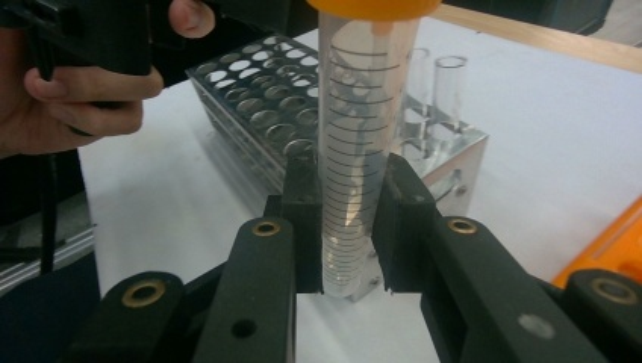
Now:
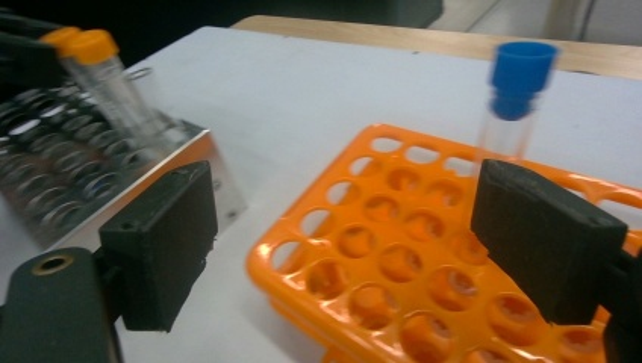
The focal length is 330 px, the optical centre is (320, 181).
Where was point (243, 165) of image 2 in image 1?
hidden
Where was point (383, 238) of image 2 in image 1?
out of view
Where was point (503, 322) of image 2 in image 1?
out of view
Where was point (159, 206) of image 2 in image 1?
on the gripper
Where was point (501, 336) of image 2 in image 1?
out of view
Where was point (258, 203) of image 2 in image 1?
[477, 216]
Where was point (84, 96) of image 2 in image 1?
[314, 62]
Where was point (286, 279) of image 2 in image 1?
hidden
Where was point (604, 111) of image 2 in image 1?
out of view
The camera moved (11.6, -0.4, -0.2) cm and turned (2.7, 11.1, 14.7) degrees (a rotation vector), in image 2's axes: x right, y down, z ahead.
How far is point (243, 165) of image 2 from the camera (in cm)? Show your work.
Match in image 1: hidden, so can't triangulate
Depth by eye ≈ 28.5 cm
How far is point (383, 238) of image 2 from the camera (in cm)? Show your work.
Match in image 1: out of view, so can't triangulate
Depth by eye ≈ 14.9 cm
